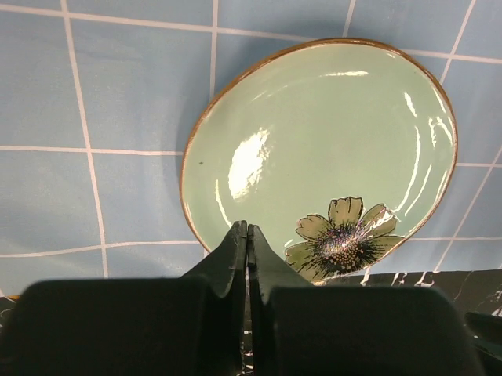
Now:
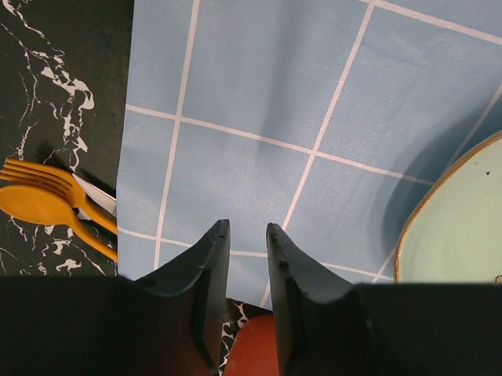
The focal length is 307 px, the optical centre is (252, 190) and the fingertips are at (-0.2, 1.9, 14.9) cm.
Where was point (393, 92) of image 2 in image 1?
[126, 84]
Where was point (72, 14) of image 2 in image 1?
out of view
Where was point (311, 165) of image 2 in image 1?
[92, 162]
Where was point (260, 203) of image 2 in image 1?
[66, 204]
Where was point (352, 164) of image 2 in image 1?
[126, 152]
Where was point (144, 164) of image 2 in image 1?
out of view
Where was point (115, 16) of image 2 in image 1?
out of view
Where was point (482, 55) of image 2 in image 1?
[179, 40]
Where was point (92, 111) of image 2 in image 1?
out of view
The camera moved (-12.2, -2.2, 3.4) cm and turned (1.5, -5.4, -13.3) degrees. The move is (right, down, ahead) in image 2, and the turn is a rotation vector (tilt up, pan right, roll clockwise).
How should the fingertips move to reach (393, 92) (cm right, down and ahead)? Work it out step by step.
Same point in image 1: (126, 84)
Lens distortion: small
Corrected for the turn = (126, 84) rotated by (-1.5, 5.4, 13.3) degrees = (185, 74)
Disparity in x = 185 − 393 = -208 px
Pixels from centre = 185 − 252 = -67 px
Depth = (focal length × move right − pixels from centre × move ahead) ÷ disparity = (307 × (-12.2) − (-67) × 3.4) ÷ (-208) = (-3745.4 − (-227.8)) ÷ (-208) = -3517.6 ÷ (-208) = 16.9 cm
Right of the camera ≈ 7.9 cm
Down from the camera ≈ -5.5 cm
From the fingertips = (right, down, depth) − fingertips = (7.9, -5.5, 16.9) − (-0.2, 1.9, 14.9) = (8.1, -7.4, 2.0) cm
If I closed now, would that point be between the fingertips? no
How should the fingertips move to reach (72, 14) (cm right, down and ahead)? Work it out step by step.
Same point in image 1: out of view, so can't triangulate
Depth by eye ≈ 15.5 cm
Right of the camera ≈ -9.2 cm
Down from the camera ≈ -9.1 cm
From the fingertips = (right, down, depth) − fingertips = (-9.2, -9.1, 15.5) − (-0.2, 1.9, 14.9) = (-9.0, -11.0, 0.6) cm
If I closed now, would that point be between the fingertips? no
